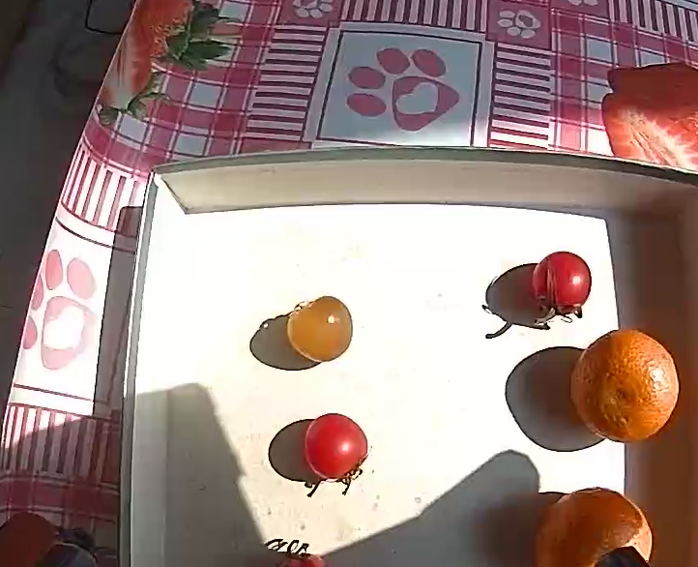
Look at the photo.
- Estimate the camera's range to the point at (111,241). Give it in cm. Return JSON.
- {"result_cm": 23.2}
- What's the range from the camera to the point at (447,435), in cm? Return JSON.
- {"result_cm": 20.7}
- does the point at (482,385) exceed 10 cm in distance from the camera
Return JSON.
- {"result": true}
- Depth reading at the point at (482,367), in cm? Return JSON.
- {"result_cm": 21.3}
